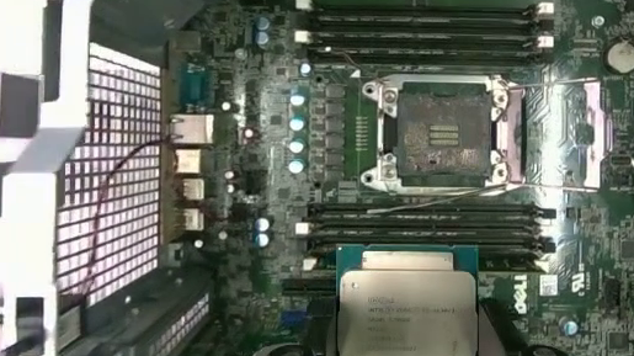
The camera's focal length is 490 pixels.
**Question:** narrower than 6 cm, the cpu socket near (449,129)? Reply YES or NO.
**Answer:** NO.

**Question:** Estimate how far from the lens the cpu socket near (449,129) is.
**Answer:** Approximately 30.9 cm.

